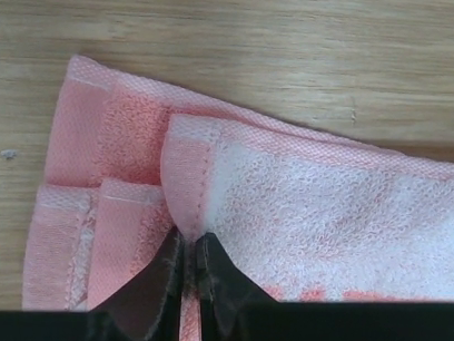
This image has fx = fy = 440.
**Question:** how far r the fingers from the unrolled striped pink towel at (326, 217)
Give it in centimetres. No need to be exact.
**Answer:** 5 cm

